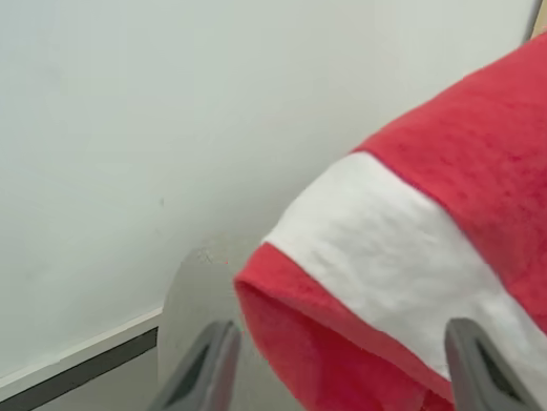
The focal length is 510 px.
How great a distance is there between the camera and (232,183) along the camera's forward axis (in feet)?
2.904

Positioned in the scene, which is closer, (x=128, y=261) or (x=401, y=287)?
(x=401, y=287)

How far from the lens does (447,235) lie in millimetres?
128

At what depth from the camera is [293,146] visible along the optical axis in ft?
3.160

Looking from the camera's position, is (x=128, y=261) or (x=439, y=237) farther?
(x=128, y=261)

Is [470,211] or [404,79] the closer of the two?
[470,211]

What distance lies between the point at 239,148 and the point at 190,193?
0.114 m

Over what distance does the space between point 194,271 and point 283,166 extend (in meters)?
0.457

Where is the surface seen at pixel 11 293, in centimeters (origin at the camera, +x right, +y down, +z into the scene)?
(-32.4, 11.1, 65.7)

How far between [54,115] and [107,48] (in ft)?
0.327

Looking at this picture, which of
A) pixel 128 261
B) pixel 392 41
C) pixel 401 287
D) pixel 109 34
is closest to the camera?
pixel 401 287

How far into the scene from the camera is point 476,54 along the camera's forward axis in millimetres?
1389

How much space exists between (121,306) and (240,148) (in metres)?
0.312

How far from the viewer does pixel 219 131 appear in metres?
0.824

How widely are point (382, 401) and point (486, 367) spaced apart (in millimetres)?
60

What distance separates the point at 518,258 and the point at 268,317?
69 millimetres

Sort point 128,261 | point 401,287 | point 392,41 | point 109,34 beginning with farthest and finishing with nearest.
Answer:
point 392,41
point 128,261
point 109,34
point 401,287

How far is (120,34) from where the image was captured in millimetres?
658

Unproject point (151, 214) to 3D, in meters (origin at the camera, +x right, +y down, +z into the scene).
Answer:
(-0.176, 0.016, 0.780)

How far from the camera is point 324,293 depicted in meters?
0.128

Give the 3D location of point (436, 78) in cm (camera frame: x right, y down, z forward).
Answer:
(39.4, -30.5, 126.7)

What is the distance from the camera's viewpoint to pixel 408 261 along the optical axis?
128mm

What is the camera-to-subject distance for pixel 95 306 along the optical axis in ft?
2.492
